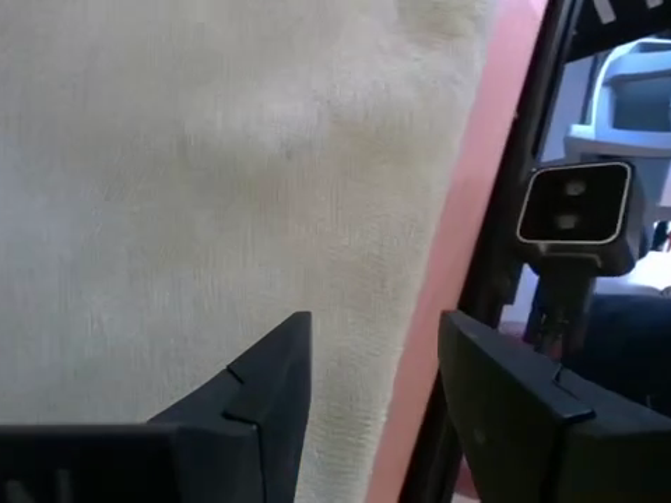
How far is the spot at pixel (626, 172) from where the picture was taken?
7.9 in
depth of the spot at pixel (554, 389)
2.6 in
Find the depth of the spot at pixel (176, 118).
4.9 in
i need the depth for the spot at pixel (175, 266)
4.8 in
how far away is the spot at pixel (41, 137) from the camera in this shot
4.0 in
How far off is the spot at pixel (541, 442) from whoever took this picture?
2.4 in
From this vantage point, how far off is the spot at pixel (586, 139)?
44.6 in
